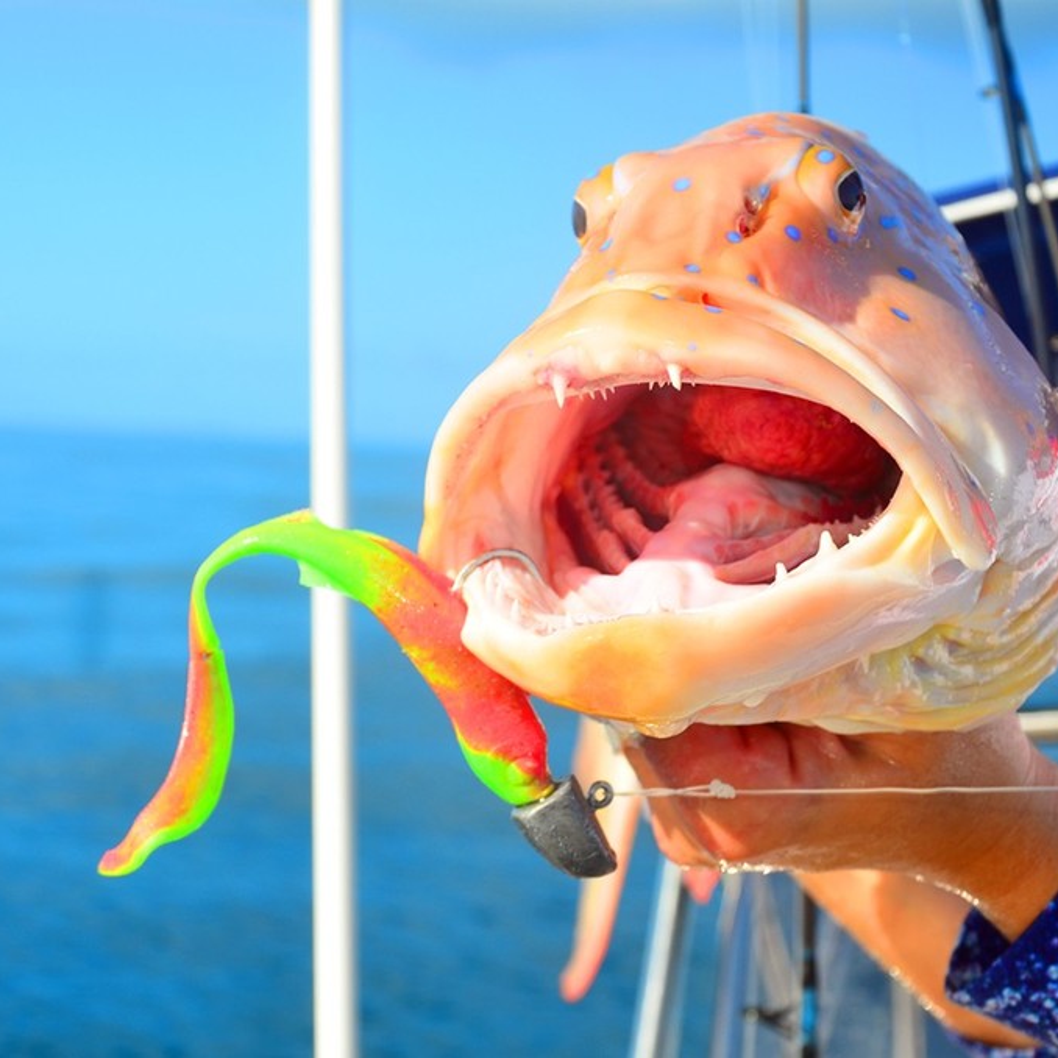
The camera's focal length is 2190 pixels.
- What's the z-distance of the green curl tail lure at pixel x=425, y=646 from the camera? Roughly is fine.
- 57 centimetres.
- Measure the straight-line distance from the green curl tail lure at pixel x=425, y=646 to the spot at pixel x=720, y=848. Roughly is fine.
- 13 centimetres.
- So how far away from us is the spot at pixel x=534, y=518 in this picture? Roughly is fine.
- 58 centimetres.
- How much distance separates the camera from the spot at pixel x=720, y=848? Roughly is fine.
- 65 centimetres.
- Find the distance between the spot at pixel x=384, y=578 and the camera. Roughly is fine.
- 58 centimetres.
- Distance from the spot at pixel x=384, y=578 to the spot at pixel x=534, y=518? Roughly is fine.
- 4 centimetres.
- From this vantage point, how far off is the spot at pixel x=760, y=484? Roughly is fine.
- 60 centimetres.
